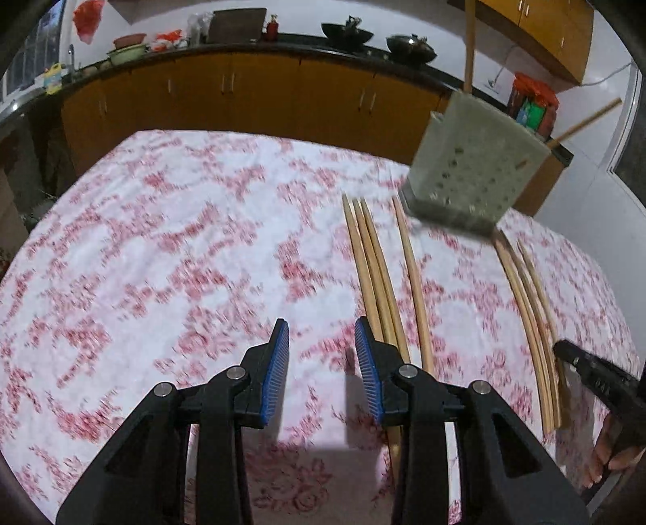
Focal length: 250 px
Compared with point 293,368, is point 418,72 closer to the camera?
A: No
B: Yes
Answer: A
Which is further off, point 449,393 or point 241,75?
A: point 241,75
B: point 449,393
Answer: A
what is distance of point 384,285 to the camera
A: 18.5 centimeters
B: 9.6 centimeters
Answer: A
Where along the depth axis is point 319,173, counting from the camera?
A: 5.8 centimeters
B: 12.7 centimeters
C: 27.7 centimeters
Answer: C
What's the camera depth reading for point 517,191?
A: 2.5 centimeters
B: 5.1 centimeters
C: 10.5 centimeters
D: 21.5 centimeters
Answer: D
In three-dimensional space, how far apart are point 449,393 and point 319,173?
A: 25.9 centimeters
B: 42.0 centimeters
Answer: A
What distance is there between point 241,75 and point 418,72?
A: 193.7 centimeters
B: 98.4 centimeters
Answer: B
